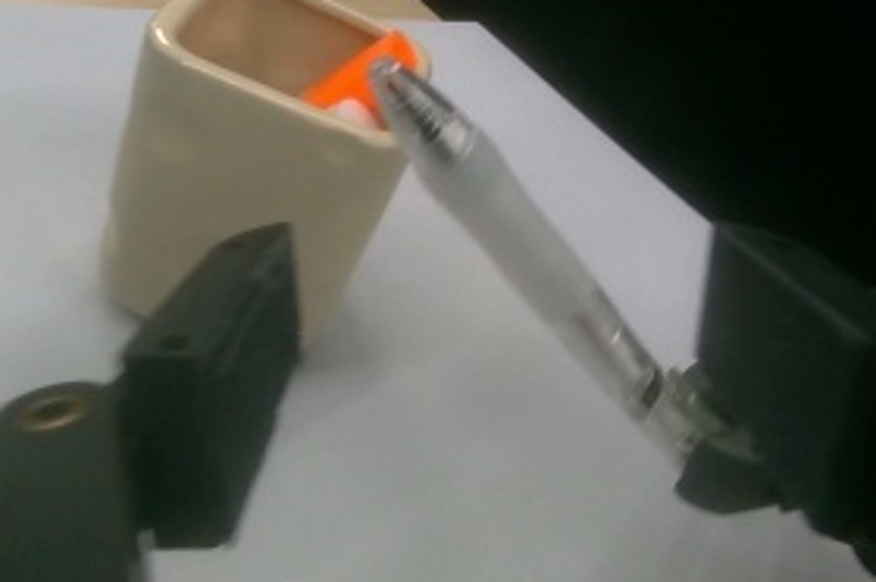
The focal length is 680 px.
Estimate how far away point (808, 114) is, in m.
0.966
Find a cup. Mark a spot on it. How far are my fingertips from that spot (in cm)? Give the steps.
Where the fingertips would meet: at (493, 273), depth ≈ 11.4 cm
Cup: at (239, 158), depth ≈ 18.9 cm
Ahead = object depth - fingertip depth = 18.9 - 11.4 = 7.5 cm
Right of the fingertips ≈ -6.4 cm
Down from the fingertips ≈ -2.7 cm
Straight-line distance = sqrt(ahead^2 + right^2 + down^2) = sqrt(7.5^2 + (-6.4)^2 + (-2.7)^2) = 10.2 cm
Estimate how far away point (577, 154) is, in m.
0.506
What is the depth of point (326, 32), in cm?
24.5
